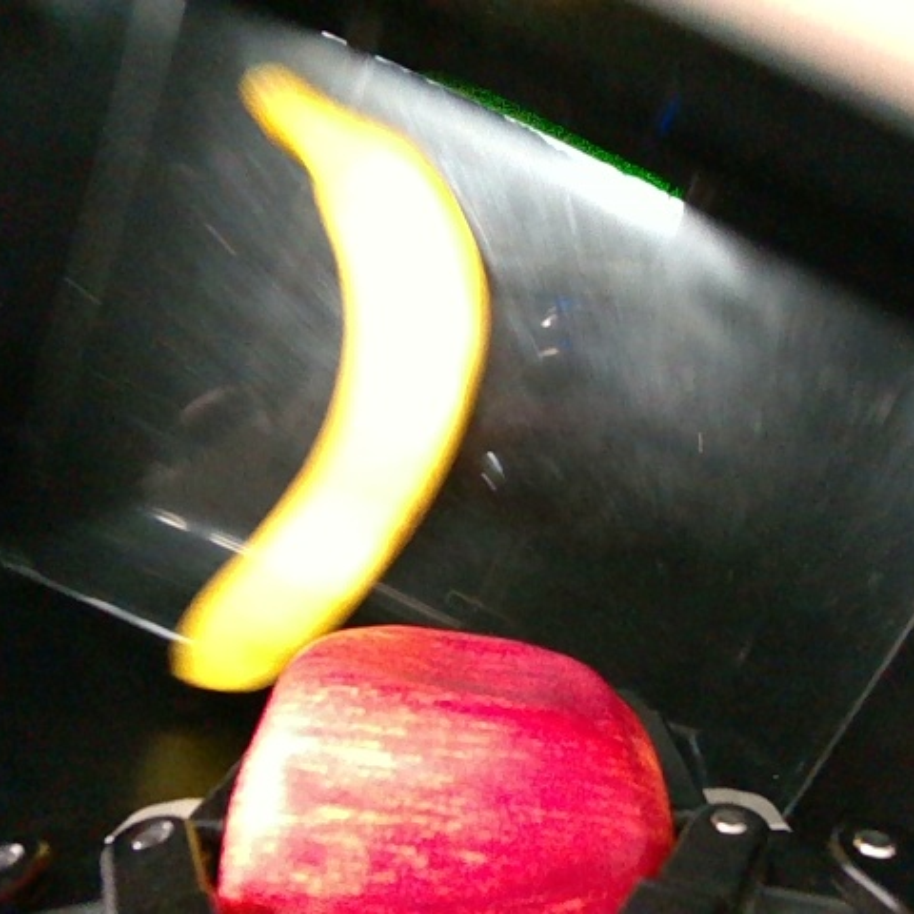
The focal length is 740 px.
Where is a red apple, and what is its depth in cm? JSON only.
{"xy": [437, 772], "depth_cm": 9.7}
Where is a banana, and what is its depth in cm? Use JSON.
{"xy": [416, 290], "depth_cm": 20.3}
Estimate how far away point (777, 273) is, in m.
0.22
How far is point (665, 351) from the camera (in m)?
0.23
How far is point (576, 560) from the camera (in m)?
0.25
